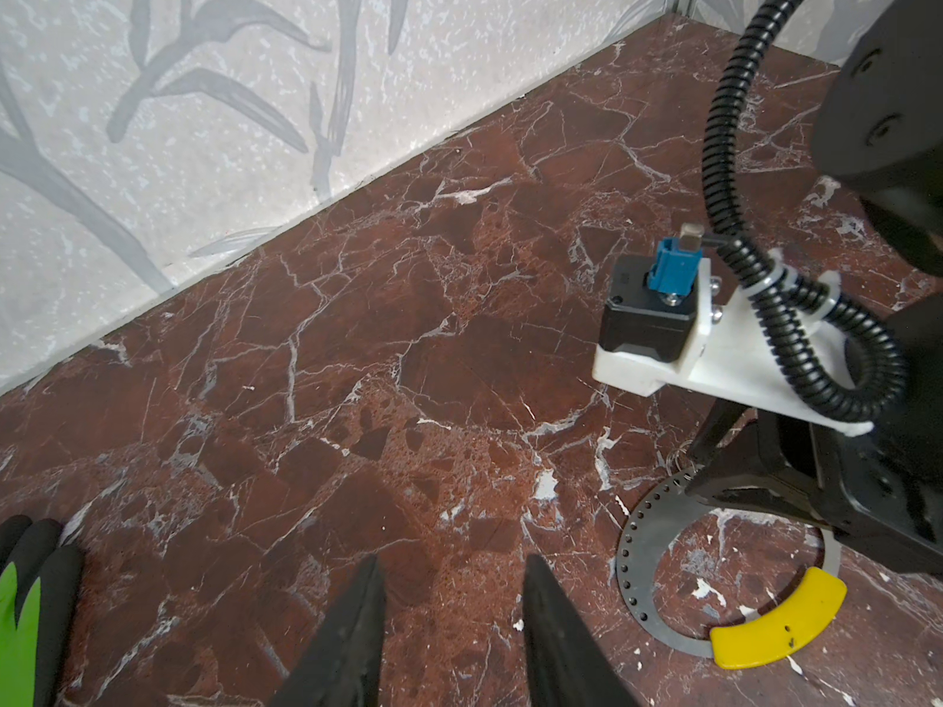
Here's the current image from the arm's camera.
If the gripper closed right now aiming at the yellow segment, on which side of the gripper, from the camera's view, would the yellow segment be left behind, left or right?
=> right
Would choosing the yellow segment be an error if the request was for whichever of the yellow segment and the green glove is further left in the image?
=> yes
